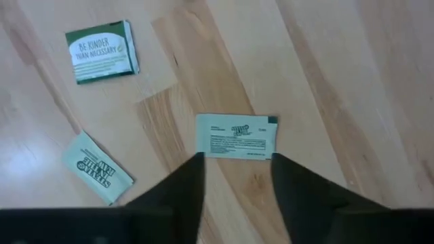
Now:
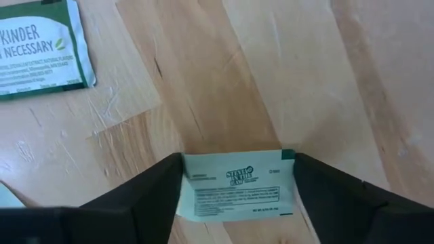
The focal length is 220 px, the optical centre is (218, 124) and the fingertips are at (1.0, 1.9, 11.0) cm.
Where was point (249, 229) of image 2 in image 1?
[234, 166]
